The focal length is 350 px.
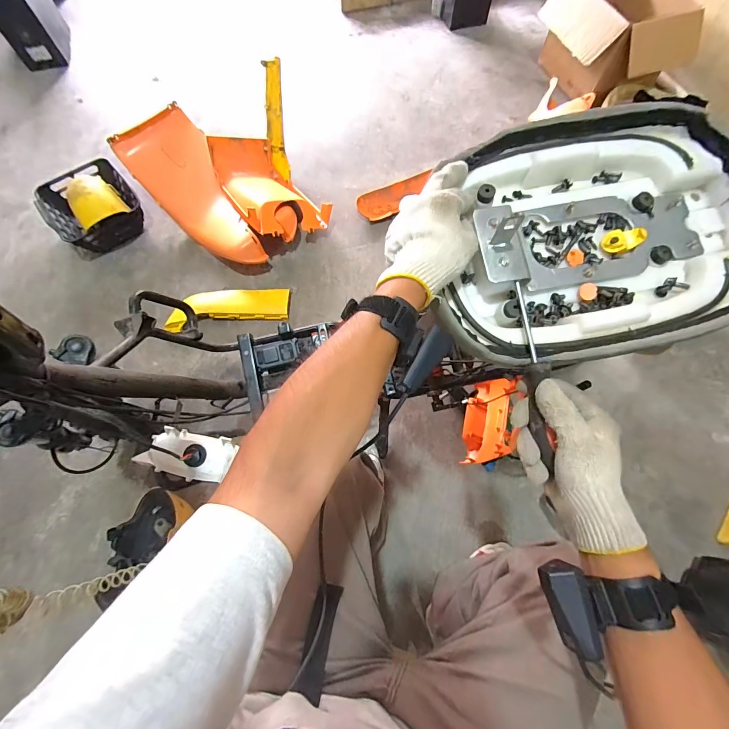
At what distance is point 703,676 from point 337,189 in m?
1.425

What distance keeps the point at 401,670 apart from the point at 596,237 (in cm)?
57.5

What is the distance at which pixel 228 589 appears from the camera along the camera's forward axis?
18.5cm

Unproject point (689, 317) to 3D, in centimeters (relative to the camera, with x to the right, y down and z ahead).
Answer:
(34.0, -4.9, 36.5)

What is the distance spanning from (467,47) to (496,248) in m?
1.875

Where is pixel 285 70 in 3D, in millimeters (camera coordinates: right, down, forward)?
(-357, -1334, 1586)

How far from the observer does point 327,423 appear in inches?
10.07

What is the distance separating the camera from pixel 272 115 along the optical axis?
1251 millimetres

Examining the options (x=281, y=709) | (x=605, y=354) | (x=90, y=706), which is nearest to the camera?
(x=90, y=706)

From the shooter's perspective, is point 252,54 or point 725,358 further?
point 252,54

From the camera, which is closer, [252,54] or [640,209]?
[640,209]

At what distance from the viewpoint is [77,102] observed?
146.1 centimetres

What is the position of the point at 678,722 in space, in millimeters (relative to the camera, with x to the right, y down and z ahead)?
(230, 262, 256)

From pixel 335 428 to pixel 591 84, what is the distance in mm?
1851

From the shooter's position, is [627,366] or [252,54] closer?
[627,366]

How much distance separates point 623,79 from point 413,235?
1656mm

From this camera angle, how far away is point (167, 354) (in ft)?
3.672

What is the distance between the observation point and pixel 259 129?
5.011 ft

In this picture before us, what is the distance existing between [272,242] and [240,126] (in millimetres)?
758

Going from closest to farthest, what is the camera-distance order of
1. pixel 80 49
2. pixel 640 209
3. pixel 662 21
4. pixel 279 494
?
pixel 279 494 → pixel 640 209 → pixel 662 21 → pixel 80 49

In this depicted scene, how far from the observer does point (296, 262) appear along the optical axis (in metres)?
1.189

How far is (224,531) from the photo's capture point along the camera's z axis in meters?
0.201

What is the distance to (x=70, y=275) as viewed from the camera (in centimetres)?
113.8
